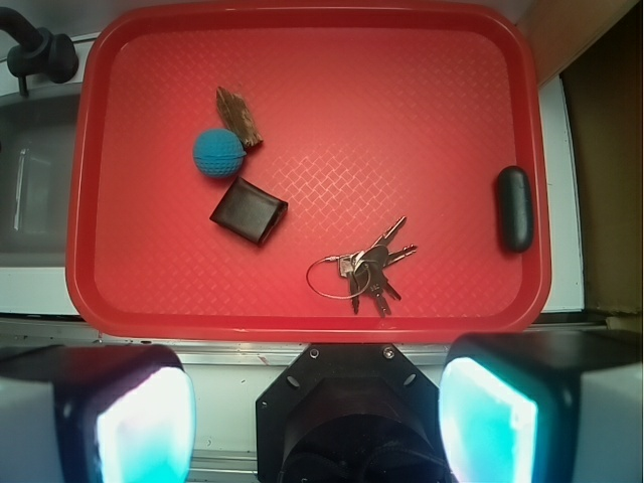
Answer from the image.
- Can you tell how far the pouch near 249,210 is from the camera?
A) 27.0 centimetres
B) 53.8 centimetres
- A)
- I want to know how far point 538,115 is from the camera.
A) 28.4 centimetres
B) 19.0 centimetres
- A)
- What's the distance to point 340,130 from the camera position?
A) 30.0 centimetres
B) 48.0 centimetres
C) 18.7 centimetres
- A)
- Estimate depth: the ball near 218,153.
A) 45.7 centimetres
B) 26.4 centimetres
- B)
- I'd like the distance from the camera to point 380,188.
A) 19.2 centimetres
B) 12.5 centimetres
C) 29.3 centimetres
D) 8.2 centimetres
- C)
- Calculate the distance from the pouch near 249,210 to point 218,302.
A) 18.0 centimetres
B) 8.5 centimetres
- B)
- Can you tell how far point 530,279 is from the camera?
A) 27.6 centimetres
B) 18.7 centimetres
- A)
